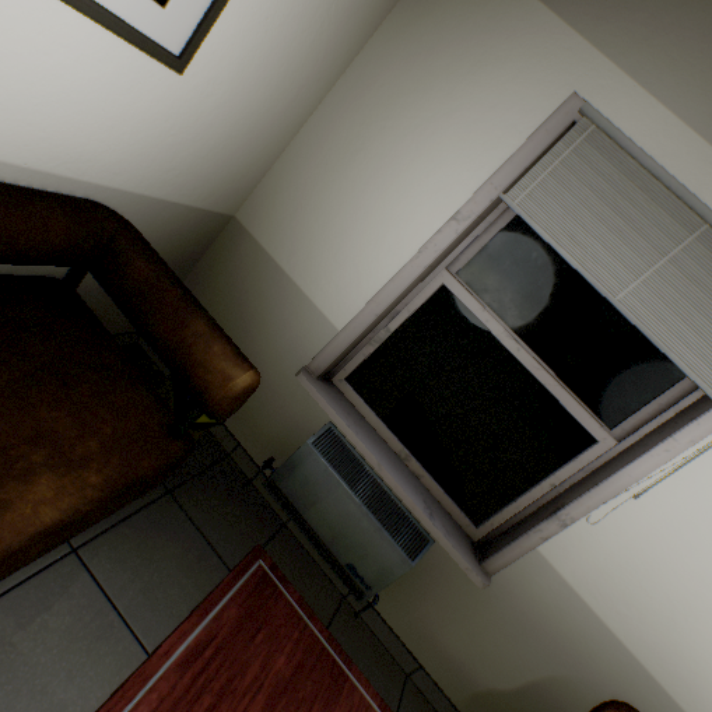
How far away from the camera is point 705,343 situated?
176 cm

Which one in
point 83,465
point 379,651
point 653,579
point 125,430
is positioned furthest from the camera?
point 379,651

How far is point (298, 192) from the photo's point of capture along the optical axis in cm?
223

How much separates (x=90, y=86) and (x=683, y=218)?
210 cm

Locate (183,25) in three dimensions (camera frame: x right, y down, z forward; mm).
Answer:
(-530, -1016, 1317)

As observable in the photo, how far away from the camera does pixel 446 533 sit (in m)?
2.21

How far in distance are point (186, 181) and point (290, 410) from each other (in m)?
1.25

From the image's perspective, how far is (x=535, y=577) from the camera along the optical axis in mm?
2164

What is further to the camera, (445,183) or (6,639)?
(445,183)

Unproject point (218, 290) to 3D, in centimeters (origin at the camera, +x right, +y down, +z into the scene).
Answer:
(-77, -37, 247)

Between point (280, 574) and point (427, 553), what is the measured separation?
38.4 inches

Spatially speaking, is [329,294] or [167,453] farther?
[329,294]

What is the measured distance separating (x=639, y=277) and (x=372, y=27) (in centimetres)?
158

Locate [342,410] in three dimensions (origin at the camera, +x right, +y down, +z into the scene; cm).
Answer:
(-8, 27, 231)

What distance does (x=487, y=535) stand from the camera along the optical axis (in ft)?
7.55

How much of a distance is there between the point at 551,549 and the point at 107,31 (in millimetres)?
2560

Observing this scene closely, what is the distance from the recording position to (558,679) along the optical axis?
2.20 meters

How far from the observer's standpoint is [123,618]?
5.43ft

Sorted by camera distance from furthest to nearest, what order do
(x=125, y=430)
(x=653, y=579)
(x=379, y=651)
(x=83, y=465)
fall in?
(x=379, y=651)
(x=653, y=579)
(x=125, y=430)
(x=83, y=465)

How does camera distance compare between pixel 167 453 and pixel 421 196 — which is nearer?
pixel 167 453

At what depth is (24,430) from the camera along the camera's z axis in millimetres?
1269

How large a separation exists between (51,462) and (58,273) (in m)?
0.90

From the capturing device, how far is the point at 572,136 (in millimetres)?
1783
